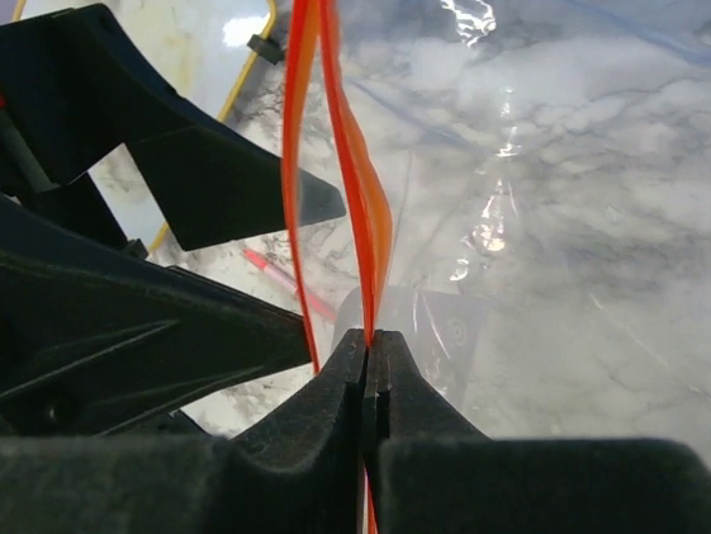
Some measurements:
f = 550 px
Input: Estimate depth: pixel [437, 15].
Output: Around 15.7 in.
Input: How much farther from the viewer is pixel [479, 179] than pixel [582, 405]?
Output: I'd say 2.6 in.
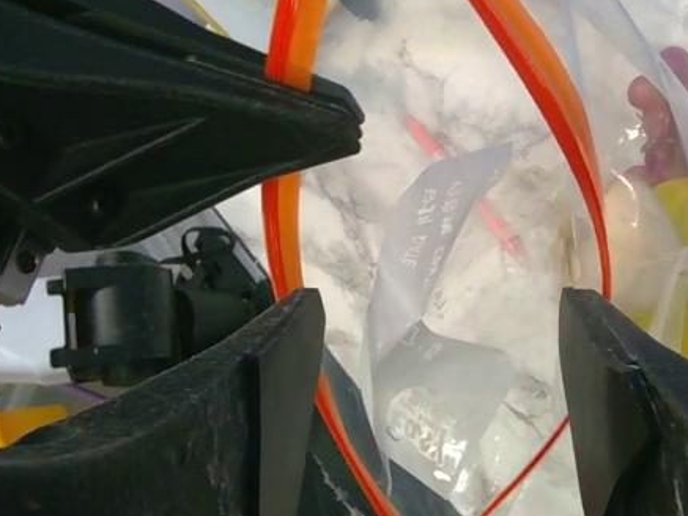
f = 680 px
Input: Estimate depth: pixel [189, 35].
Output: Around 6.5 in.
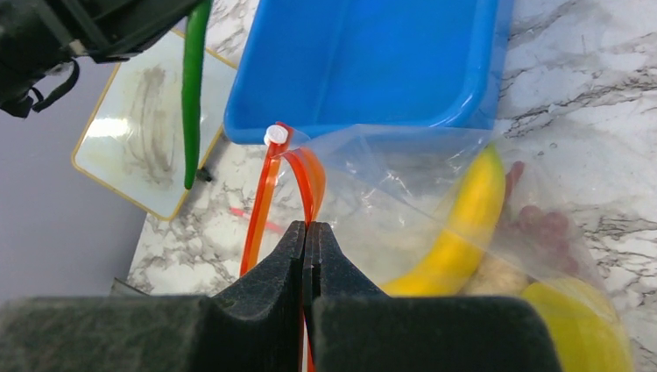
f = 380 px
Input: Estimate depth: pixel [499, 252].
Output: Around 11.6 in.
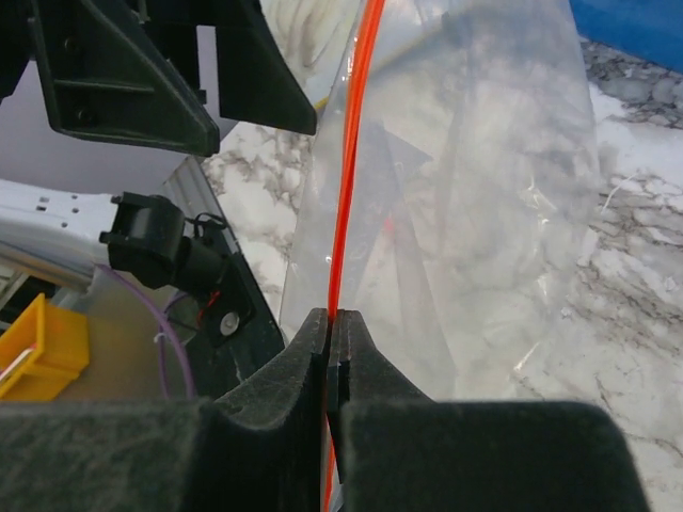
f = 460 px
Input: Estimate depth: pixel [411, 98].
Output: Around 20.7 in.
